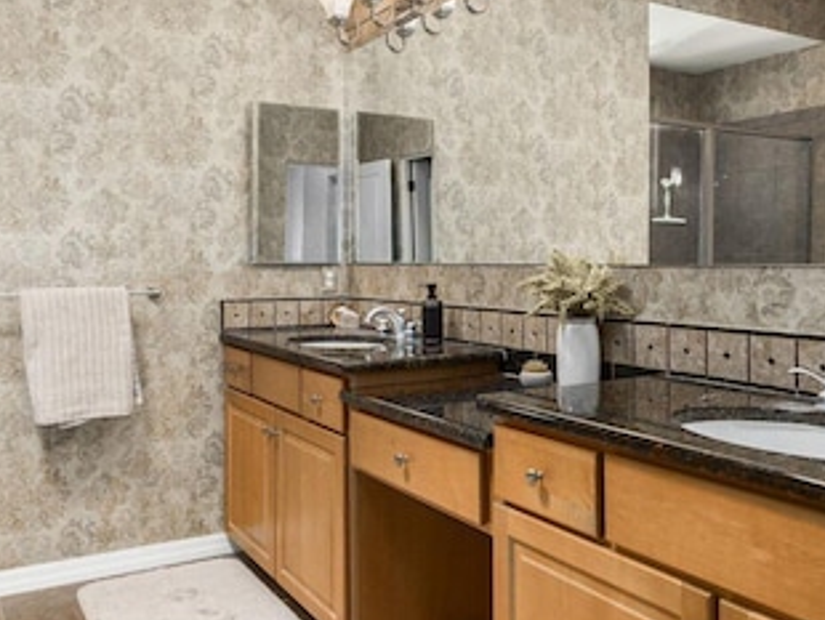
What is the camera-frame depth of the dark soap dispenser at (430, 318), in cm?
277.7
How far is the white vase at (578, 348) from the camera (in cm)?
200.8
